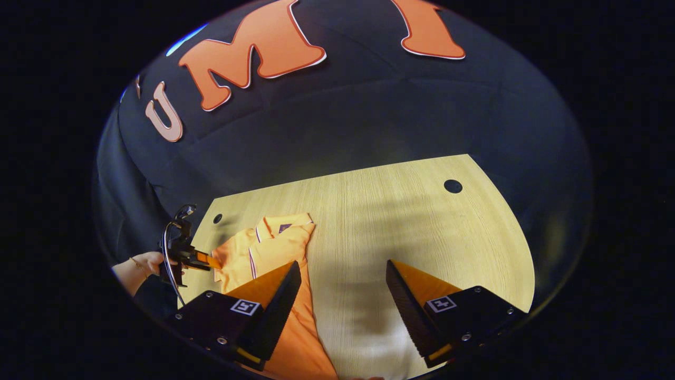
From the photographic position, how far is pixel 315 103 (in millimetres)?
335

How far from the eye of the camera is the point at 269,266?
35.0 centimetres

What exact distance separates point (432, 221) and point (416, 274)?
0.905 feet

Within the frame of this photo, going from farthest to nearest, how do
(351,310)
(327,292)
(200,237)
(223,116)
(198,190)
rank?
(198,190), (200,237), (223,116), (327,292), (351,310)

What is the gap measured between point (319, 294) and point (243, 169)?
20.47 inches

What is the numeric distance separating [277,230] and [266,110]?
36.5 centimetres

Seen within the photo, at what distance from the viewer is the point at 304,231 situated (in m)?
0.402

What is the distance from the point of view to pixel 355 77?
27.1cm

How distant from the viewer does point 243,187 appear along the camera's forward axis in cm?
63.6

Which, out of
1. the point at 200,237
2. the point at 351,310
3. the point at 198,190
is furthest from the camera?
the point at 198,190

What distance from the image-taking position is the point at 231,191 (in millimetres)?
663

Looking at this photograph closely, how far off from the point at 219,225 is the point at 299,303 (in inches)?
19.25

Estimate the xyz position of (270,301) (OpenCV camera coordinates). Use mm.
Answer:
(-42, 75, 79)

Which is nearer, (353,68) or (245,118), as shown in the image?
(353,68)

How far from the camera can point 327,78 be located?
277 mm

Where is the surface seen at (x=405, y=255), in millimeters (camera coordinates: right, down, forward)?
(137, 141, 304)

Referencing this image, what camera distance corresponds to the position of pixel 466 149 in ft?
1.347

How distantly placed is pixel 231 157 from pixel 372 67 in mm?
521

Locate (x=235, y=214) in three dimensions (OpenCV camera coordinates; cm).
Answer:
(-39.9, 8.5, 56.5)

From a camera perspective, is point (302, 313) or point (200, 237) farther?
point (200, 237)

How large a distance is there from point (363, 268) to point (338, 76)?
0.453 m

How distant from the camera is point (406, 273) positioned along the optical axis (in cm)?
11.2

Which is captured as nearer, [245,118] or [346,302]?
[346,302]
